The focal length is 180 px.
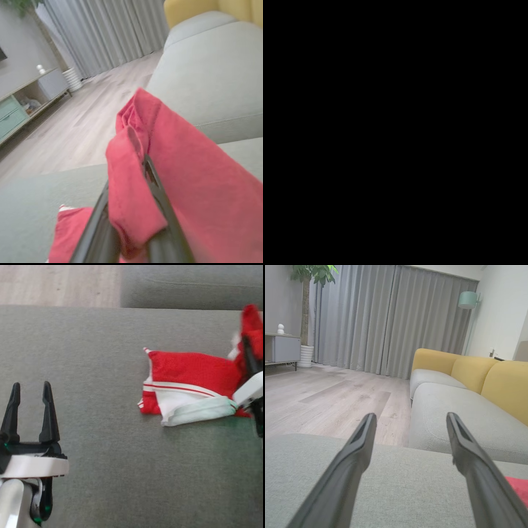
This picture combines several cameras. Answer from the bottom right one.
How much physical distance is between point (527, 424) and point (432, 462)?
0.817 metres

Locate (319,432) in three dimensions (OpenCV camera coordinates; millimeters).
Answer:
(-482, 227, 1145)

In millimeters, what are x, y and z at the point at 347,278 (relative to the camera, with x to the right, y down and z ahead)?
(-885, -2149, 3360)

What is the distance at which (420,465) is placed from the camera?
1.170 ft

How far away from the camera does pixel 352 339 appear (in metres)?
3.590

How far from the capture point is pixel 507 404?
1.129 metres

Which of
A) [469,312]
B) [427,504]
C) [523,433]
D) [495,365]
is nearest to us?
[427,504]

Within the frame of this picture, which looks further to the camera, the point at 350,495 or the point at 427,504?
the point at 427,504

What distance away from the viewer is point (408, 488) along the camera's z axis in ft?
0.936

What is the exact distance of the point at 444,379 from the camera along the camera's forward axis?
1971mm

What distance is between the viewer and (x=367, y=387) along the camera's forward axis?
2.461 m

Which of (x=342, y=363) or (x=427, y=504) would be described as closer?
(x=427, y=504)

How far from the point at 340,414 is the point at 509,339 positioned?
6.008 feet

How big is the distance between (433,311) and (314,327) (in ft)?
7.536

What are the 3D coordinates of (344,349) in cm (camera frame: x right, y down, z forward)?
(-102.1, -93.2, 363.8)

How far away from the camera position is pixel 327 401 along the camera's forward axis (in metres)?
1.709

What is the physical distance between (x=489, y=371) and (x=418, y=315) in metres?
2.327

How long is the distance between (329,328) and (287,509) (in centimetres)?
381.7

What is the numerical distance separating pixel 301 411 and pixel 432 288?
3159 mm

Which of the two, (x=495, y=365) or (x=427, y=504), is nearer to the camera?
(x=427, y=504)

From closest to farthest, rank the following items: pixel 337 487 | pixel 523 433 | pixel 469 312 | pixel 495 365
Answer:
pixel 337 487, pixel 523 433, pixel 495 365, pixel 469 312

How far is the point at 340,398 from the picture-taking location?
72.94 inches

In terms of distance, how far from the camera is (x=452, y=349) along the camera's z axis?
3502 mm
